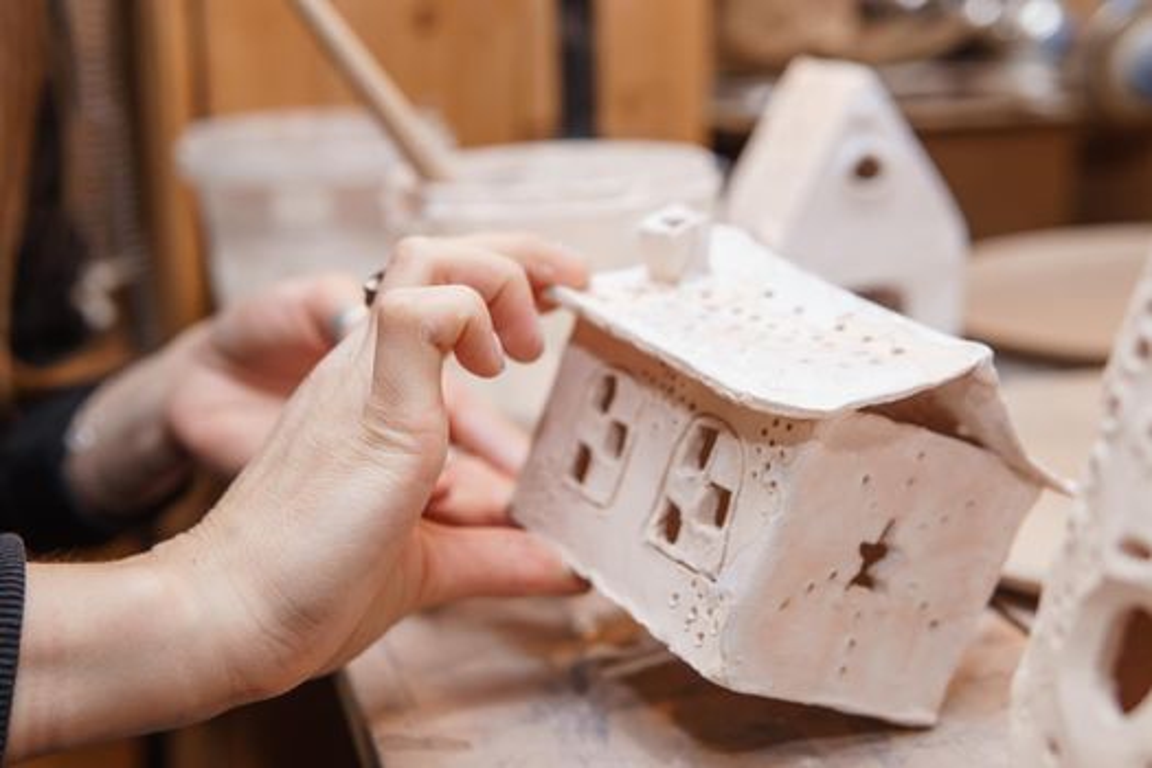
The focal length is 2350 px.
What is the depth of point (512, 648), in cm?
71.6
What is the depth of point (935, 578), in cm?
64.2
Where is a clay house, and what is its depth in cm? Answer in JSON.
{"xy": [777, 475], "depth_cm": 60.2}
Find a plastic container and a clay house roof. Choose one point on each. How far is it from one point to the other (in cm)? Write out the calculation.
Plastic container: at (565, 216), depth ≈ 84.9 cm
Clay house roof: at (795, 341), depth ≈ 62.9 cm
Difference across the image ≈ 8.0 cm
Depth difference = 84.9 - 62.9 = 22.0 cm
Straight-line distance = sqrt(difference across the image^2 + depth difference^2) = sqrt(8.0^2 + 22.0^2) = 23.4 cm
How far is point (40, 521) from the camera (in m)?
0.965
